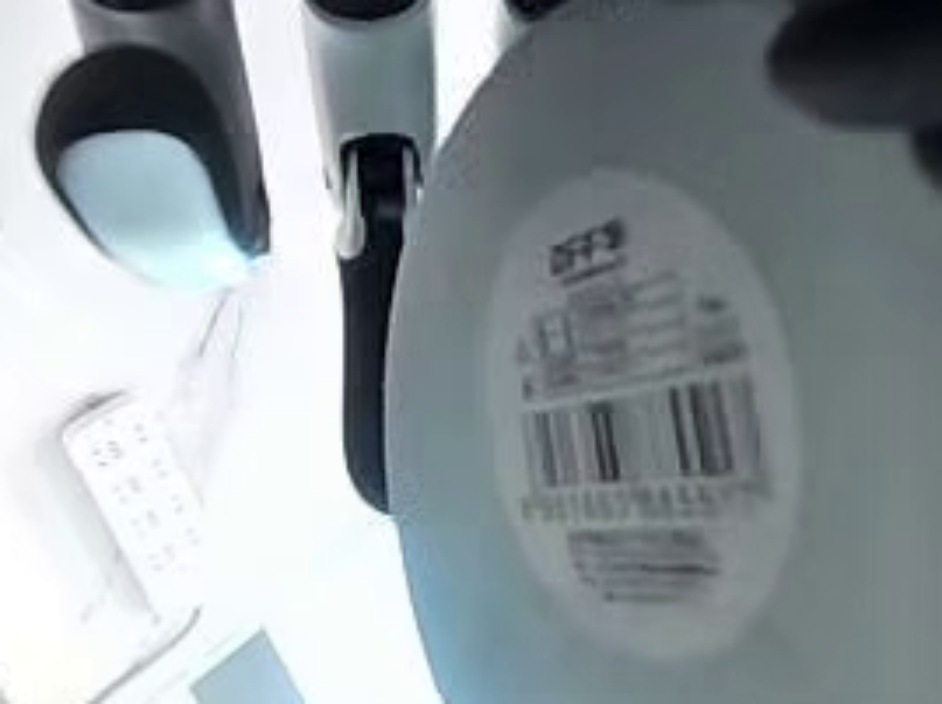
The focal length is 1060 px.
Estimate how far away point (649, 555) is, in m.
0.095
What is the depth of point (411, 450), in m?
0.119
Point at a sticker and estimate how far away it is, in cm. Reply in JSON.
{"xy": [639, 362], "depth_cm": 9.4}
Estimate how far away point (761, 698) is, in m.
0.086
